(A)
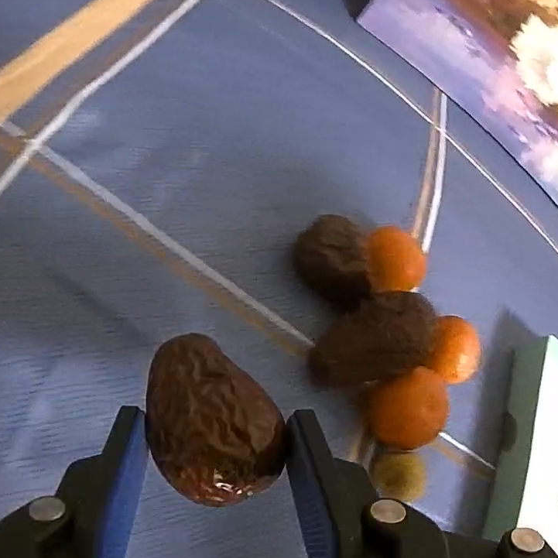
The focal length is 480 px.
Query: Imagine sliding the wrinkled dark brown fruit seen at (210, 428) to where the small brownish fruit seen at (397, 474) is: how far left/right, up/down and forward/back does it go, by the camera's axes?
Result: Right: 8.2 cm, then down: 4.8 cm, then forward: 8.1 cm.
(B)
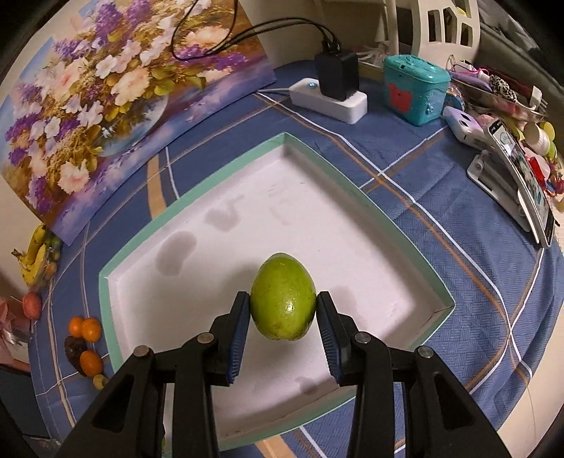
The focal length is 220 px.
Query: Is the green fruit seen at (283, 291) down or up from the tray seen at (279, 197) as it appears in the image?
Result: Down.
